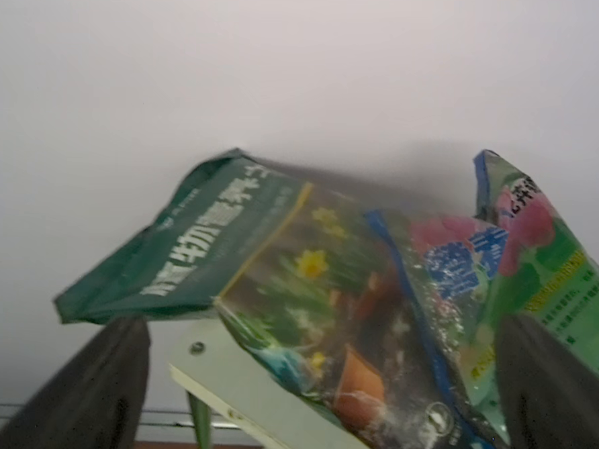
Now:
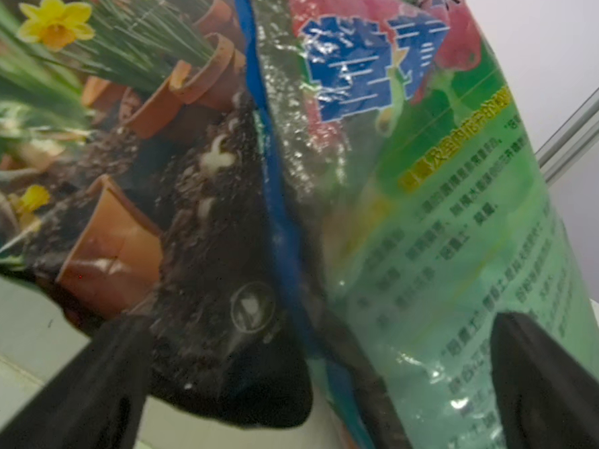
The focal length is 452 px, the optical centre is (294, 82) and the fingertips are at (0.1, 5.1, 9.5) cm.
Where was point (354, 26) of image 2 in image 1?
[448, 247]
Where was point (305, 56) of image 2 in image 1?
[427, 269]
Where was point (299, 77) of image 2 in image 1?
[426, 280]
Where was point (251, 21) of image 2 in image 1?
[399, 258]
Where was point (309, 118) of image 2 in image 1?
[436, 299]
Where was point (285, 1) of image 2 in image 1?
[412, 244]
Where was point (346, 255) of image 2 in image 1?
[476, 375]
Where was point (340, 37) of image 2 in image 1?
[441, 255]
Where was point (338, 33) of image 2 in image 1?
[440, 254]
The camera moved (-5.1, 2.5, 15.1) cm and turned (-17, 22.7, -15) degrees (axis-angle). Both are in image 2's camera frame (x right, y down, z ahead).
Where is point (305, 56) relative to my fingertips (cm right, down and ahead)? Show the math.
Match in image 1: (427, 269)
Lens distortion: small
Without the rotation = (427, 269) rotated by (17, -22.7, 15) degrees = (211, 126)
Parallax in x = 211 - 305 = -94 px
Pixels from centre = 211 - 294 = -83 px
Depth = (focal length * move right - pixels from centre * move ahead) / parallax = (452 * (-5.1) - (-83) * 15.1) / (-94) = (-2305.2 - (-1253.3)) / (-94) = -1051.9 / (-94) = 11.2 cm
Right of the camera = (x - centre x) * depth / focal length = (305 - 294) * 11.2 / 452 = 0.3 cm
Down from the camera = (y - centre y) * depth / focal length = (56 - 82) * 11.2 / 452 = -0.6 cm
Offset = (right, down, depth) - fingertips = (0.3, -0.6, 11.2) - (0.1, 5.1, 9.5) = (0.2, -5.7, 1.7) cm
If I closed now, would that point be between the fingertips? no
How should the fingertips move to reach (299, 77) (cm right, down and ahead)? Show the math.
Match in image 1: (426, 280)
Lens distortion: small, but non-square pixels can throw off triangulation
Depth ~ 12.1 cm
Right of the camera = (x - centre x) * depth / focal length = (299 - 294) * 12.1 / 452 = 0.1 cm
Down from the camera = (y - centre y) * depth / focal length = (77 - 82) * 12.1 / 452 = -0.1 cm
Offset = (right, down, depth) - fingertips = (0.1, -0.1, 12.1) - (0.1, 5.1, 9.5) = (0.0, -5.2, 2.6) cm
If I closed now, would that point be between the fingertips? no
